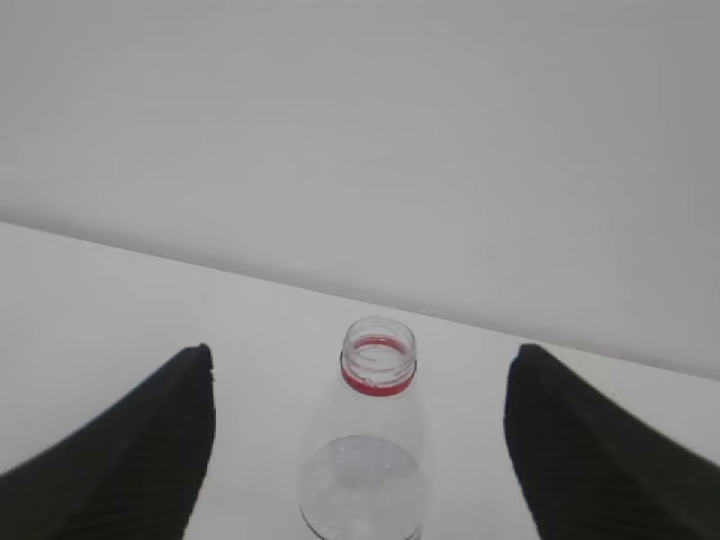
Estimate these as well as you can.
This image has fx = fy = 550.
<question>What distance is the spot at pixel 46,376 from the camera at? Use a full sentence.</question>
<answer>Seen from the camera, the spot at pixel 46,376 lies at a depth of 494 millimetres.</answer>
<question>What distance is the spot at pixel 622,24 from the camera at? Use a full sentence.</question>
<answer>Seen from the camera, the spot at pixel 622,24 lies at a depth of 398 millimetres.</answer>
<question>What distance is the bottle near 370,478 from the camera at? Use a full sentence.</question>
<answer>Seen from the camera, the bottle near 370,478 lies at a depth of 232 millimetres.</answer>
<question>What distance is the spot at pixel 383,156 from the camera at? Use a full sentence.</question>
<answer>Seen from the camera, the spot at pixel 383,156 lies at a depth of 515 millimetres.</answer>
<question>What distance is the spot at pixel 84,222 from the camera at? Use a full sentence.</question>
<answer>Seen from the camera, the spot at pixel 84,222 lies at a depth of 680 millimetres.</answer>
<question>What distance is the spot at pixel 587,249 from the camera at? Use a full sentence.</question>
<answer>Seen from the camera, the spot at pixel 587,249 lies at a depth of 509 millimetres.</answer>
